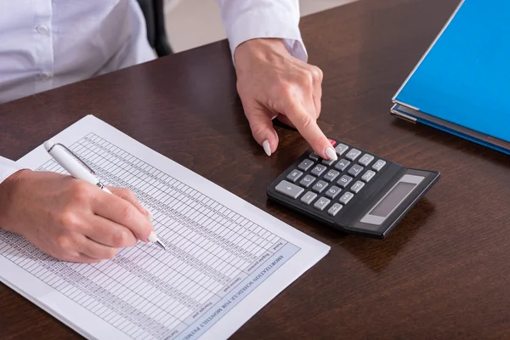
Along the camera's viewing axis, point (224, 277) is 89.4 cm out.
Point (7, 42) has a depth from the camera of 116.5 cm.
The depth at the silver pen @ (83, 173) is 92.1 cm.
From the look of it, the shirt cuff @ (268, 31) is 111.1 cm from the camera.
The photo places the calculator keypad @ (331, 178) at a depth of 97.0 cm.
Looking through the camera, the pen clip @ (77, 158) is about 93.7 cm away.
Looking through the camera, the calculator display screen @ (392, 200) is about 94.5 cm away.
